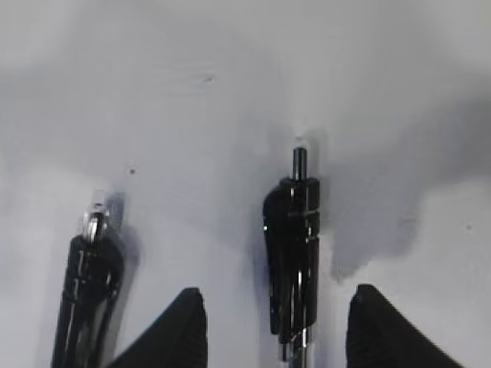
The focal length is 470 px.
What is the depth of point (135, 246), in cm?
14.3
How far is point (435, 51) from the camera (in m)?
0.12
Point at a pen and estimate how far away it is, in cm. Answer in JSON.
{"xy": [291, 217], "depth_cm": 12.9}
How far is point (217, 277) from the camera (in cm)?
14.4
